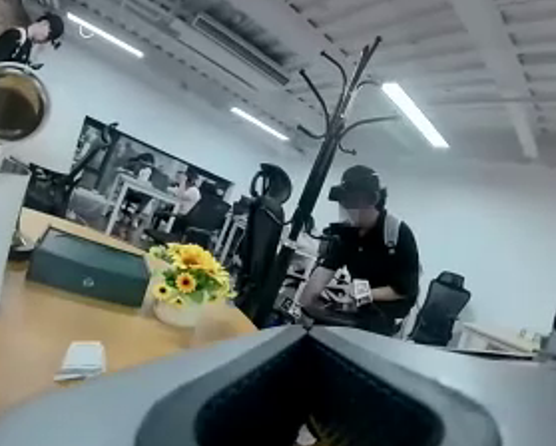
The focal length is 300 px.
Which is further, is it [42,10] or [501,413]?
[42,10]

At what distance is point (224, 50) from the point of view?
126.08 inches

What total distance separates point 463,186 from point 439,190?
31.5 centimetres

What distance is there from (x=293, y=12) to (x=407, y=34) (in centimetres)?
110.7

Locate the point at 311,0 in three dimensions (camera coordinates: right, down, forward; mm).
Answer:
(292, -2035, 2300)

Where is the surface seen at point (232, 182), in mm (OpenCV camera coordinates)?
(-808, -707, 5219)

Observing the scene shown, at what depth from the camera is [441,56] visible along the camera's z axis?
2.33m

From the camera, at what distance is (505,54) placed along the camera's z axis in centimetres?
173.7

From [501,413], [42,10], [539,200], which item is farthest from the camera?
[42,10]

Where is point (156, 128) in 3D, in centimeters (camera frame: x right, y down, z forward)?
(-204.2, -153.1, 467.6)

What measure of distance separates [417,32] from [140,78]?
13.914 feet

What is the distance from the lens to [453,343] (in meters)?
2.85

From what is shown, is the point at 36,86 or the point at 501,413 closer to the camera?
the point at 501,413

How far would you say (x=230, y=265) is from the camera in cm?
455.9

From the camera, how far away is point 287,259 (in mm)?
987

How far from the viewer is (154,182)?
4.04m

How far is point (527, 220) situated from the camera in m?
2.70

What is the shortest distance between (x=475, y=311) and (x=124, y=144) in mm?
5720

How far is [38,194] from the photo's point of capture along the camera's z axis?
71.40 inches

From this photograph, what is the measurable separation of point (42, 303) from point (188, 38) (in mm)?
3725

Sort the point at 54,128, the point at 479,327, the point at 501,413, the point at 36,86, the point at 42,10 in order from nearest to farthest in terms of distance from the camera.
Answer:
the point at 501,413 < the point at 36,86 < the point at 54,128 < the point at 479,327 < the point at 42,10

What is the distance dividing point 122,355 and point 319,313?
2.895 ft

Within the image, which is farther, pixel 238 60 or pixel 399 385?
pixel 238 60
